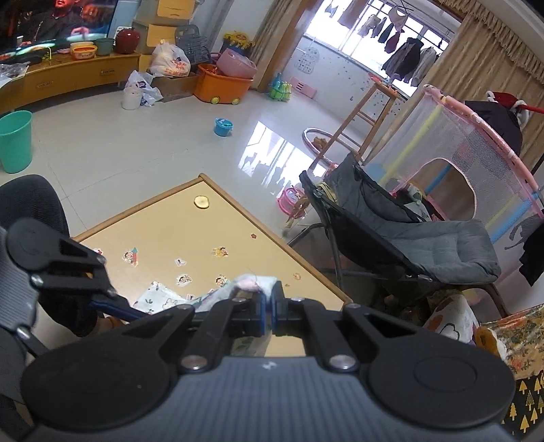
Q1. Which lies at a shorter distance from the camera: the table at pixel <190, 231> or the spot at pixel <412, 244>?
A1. Going with the table at pixel <190, 231>.

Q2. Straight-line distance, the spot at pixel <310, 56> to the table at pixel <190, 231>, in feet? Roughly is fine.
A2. ~14 feet

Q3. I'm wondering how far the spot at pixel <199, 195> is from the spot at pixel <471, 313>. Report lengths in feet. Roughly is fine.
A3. roughly 4 feet

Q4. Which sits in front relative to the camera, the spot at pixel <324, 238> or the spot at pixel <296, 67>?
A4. Going with the spot at pixel <324, 238>.

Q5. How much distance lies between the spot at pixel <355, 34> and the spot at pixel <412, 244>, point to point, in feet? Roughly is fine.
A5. Close to 12 feet.

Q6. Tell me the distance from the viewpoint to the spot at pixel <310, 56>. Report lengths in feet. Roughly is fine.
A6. Maybe 12 feet.

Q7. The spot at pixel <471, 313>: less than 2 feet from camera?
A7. No.

